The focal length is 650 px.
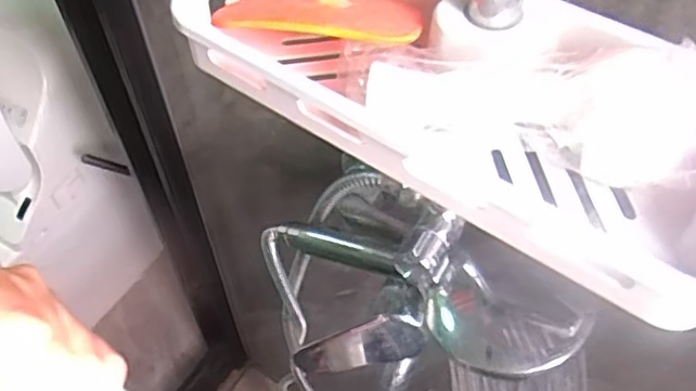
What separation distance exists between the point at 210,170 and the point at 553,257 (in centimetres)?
55.2

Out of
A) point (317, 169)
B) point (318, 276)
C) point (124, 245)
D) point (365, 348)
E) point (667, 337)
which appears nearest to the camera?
point (365, 348)

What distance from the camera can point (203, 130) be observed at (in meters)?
0.713

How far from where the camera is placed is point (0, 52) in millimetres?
1006

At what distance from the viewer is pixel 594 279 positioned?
0.886 feet

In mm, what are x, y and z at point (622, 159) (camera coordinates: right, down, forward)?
(115, -15, 296)

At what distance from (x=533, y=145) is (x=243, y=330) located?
3.077 ft

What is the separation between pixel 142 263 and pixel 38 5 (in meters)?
0.610

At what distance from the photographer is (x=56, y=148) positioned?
1.037 meters

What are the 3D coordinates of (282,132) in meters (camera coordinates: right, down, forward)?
(-0.064, -0.060, 0.618)

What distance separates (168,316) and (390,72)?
134.3cm

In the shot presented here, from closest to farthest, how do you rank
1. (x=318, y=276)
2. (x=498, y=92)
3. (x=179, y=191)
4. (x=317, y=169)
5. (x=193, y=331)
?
(x=498, y=92)
(x=317, y=169)
(x=318, y=276)
(x=179, y=191)
(x=193, y=331)

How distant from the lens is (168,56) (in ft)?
2.032

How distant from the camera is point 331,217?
521 mm

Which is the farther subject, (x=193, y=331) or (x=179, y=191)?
(x=193, y=331)

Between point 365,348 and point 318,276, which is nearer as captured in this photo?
point 365,348

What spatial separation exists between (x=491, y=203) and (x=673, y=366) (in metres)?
0.360

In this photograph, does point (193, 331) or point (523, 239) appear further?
point (193, 331)

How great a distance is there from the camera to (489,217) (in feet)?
0.936

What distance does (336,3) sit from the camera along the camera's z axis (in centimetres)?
33.8

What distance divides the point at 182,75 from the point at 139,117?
0.295 metres

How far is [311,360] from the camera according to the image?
47.6 centimetres

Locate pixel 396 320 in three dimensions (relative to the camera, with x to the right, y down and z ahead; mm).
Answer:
(31, 84, 443)
